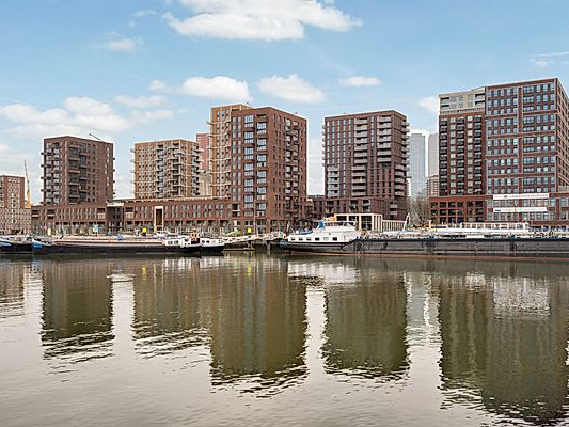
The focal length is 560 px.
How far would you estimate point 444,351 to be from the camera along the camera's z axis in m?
30.8

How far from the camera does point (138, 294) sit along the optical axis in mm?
55500

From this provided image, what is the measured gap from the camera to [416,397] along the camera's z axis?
2333cm

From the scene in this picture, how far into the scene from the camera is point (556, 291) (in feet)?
182

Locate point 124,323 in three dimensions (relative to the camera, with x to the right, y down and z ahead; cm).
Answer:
(-1116, 771, 3916)

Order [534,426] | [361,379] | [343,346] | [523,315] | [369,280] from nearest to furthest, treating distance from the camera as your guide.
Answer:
1. [534,426]
2. [361,379]
3. [343,346]
4. [523,315]
5. [369,280]

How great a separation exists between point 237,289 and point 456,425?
40.3 m

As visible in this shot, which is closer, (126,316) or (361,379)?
(361,379)

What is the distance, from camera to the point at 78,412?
71.6 ft

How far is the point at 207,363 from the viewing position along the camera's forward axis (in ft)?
93.6

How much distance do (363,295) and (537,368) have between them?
27.7 metres

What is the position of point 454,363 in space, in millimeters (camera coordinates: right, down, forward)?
(8606, 7611, 28347)

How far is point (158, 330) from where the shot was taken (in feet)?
122

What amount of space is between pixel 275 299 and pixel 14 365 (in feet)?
87.2

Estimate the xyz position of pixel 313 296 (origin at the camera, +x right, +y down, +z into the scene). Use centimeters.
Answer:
(276, 793, 5360)

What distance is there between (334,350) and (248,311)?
14.4 metres

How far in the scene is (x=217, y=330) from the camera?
36694 millimetres

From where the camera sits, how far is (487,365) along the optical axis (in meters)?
27.9

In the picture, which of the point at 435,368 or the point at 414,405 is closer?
the point at 414,405

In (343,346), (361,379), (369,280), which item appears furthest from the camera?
(369,280)

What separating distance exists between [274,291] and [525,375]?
33.7 m

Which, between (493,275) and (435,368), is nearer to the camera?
(435,368)

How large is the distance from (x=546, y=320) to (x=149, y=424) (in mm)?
30058
